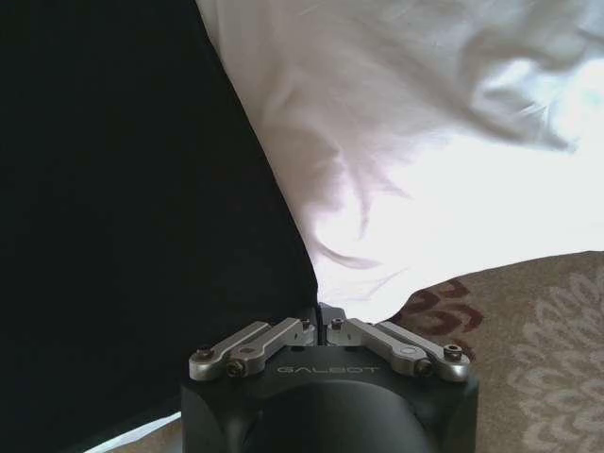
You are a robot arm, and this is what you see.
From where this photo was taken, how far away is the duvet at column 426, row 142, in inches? 9.7 inches.
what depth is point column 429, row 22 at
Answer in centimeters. 24.0 centimeters.
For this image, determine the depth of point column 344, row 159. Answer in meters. 0.254 meters.
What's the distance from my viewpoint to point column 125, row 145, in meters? 0.253 meters.
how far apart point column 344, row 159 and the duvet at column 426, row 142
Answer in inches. 2.2 inches.
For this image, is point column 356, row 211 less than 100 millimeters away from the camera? No.
